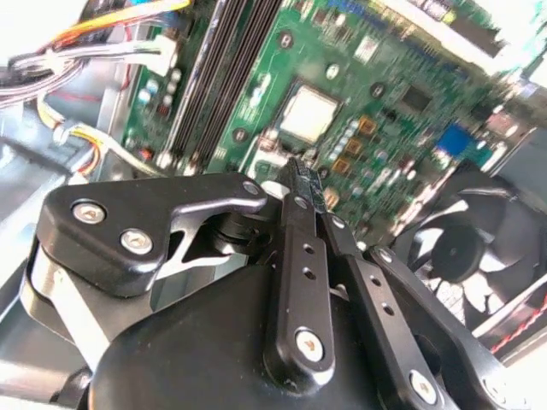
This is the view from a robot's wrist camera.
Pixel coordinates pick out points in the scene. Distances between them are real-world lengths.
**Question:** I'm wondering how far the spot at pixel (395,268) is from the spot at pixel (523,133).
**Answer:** Straight line: 18.4 centimeters.

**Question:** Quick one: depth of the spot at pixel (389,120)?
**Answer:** 25.6 centimeters from the camera.

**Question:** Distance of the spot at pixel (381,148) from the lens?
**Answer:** Maybe 27.0 centimeters.

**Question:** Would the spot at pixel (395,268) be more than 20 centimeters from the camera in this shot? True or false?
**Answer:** false

